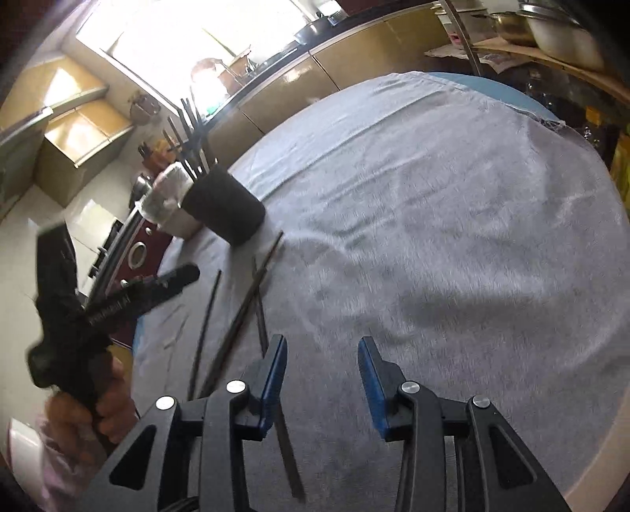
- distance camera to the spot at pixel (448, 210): 15.5 centimetres
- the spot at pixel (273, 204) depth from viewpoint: 32.3 centimetres
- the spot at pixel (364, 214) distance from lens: 20.6 centimetres
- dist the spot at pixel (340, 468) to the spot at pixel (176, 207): 51.9 centimetres
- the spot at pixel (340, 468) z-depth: 11.4 centimetres
